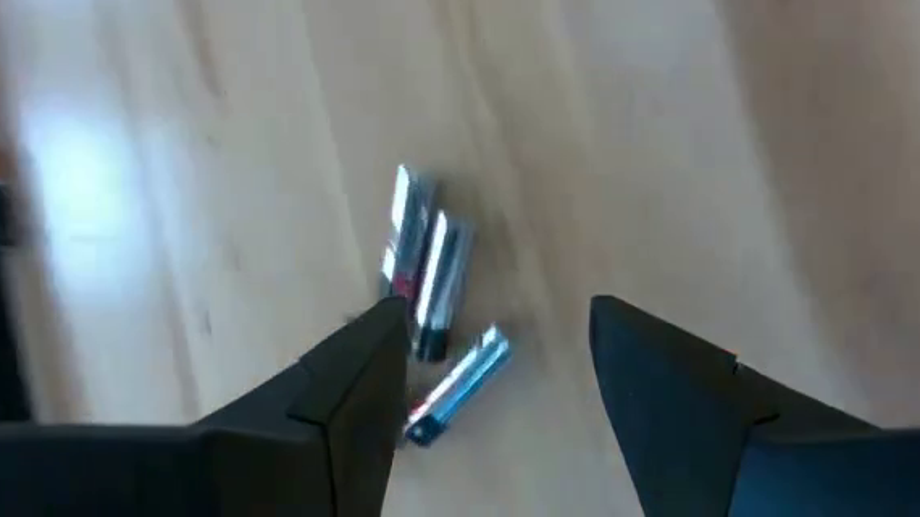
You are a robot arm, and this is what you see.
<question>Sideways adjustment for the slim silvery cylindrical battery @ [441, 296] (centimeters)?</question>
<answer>1.7 centimetres to the left</answer>
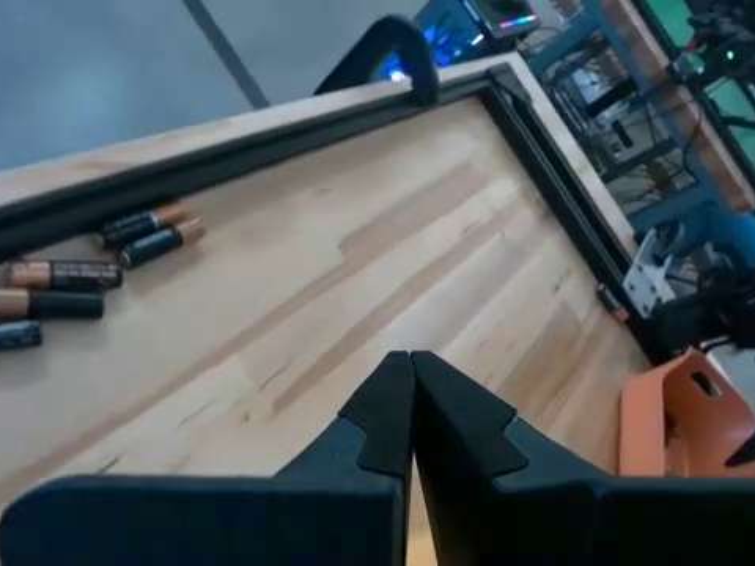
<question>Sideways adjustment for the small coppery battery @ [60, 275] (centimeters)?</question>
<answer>15.9 centimetres to the left</answer>
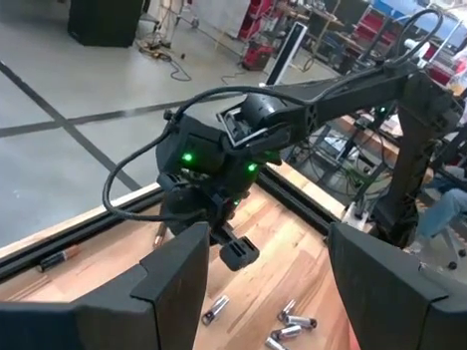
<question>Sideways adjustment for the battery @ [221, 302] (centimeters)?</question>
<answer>4.5 centimetres to the left</answer>
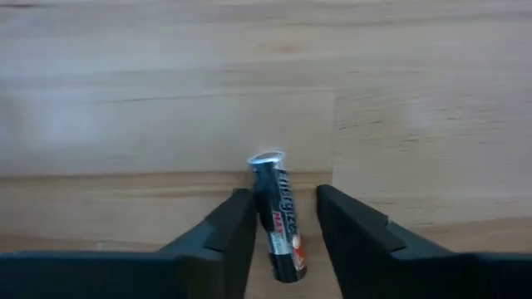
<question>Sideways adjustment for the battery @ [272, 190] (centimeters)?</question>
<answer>0.9 centimetres to the left</answer>
